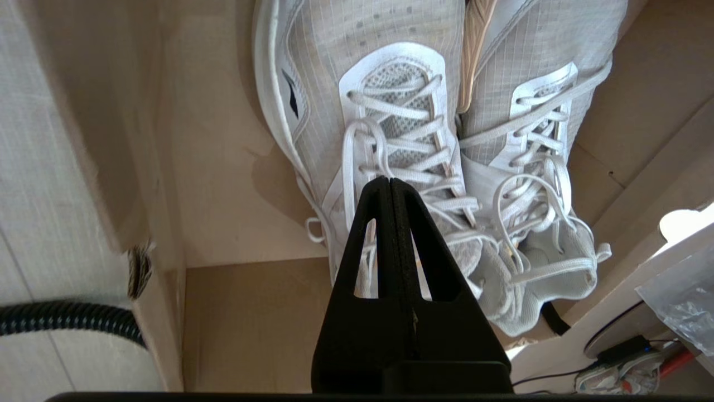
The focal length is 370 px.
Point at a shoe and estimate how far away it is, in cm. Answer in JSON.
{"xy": [358, 60], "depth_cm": 14.0}
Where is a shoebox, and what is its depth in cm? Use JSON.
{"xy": [204, 208], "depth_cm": 27.9}
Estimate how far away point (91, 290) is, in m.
0.308
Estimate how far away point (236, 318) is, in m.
0.285
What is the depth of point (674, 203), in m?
0.205
